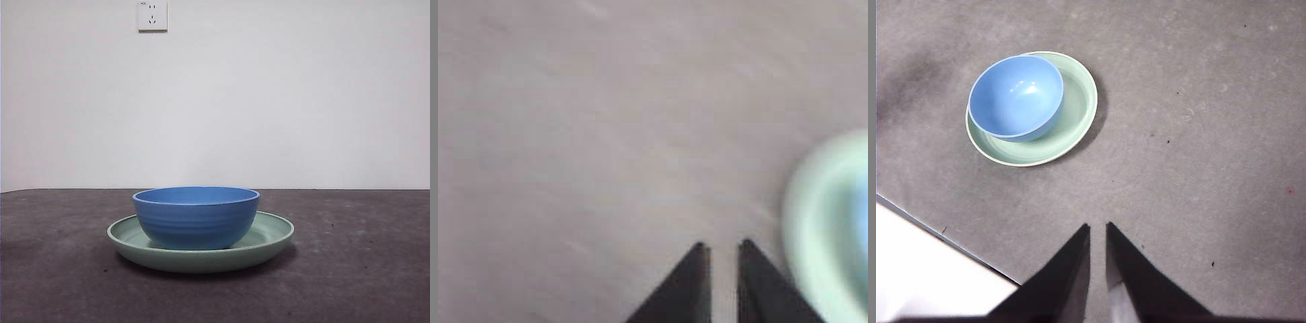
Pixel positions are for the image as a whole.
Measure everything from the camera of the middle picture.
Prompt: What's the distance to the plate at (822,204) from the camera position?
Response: 0.439 metres.

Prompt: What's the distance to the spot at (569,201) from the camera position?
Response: 0.425 metres.

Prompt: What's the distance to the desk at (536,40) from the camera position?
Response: 0.522 metres.

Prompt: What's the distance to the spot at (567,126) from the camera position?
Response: 0.466 metres.

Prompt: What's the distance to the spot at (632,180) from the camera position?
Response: 0.440 metres.

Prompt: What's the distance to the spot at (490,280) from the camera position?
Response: 0.388 metres.

